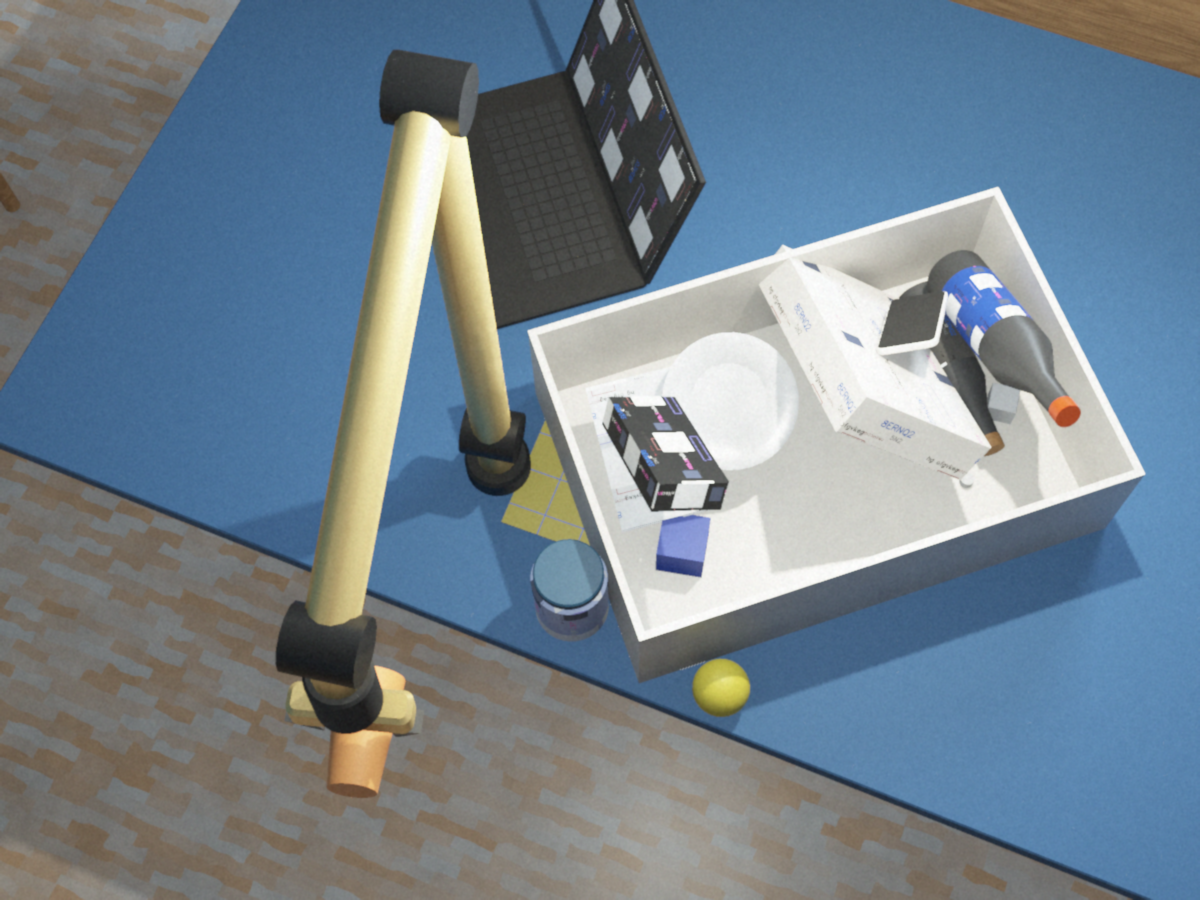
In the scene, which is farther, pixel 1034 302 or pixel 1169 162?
pixel 1169 162

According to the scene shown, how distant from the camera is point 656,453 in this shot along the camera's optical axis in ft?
5.922

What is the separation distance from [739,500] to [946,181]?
54.5 cm

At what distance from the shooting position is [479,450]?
6.326 ft

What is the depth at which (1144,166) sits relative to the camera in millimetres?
2202

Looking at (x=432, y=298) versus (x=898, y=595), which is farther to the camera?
(x=432, y=298)

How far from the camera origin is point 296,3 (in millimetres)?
2338

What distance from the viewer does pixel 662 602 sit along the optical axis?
1.966 metres

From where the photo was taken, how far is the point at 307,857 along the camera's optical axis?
2497mm

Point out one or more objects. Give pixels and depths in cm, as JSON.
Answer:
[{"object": "bottle", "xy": [1001, 332], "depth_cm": 188.4}, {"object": "plate", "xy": [736, 397], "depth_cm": 195.5}]

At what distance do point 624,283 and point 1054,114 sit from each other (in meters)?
0.644

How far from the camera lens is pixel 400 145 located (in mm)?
1322

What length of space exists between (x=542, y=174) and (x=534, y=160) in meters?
0.024

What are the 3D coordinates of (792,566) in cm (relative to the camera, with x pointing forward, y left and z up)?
(198.1, -23.2, -14.1)

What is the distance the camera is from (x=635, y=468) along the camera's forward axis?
5.954 feet

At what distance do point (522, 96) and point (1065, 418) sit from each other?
0.885 meters

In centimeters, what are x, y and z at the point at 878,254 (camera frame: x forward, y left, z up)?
(203.2, -34.5, 24.2)
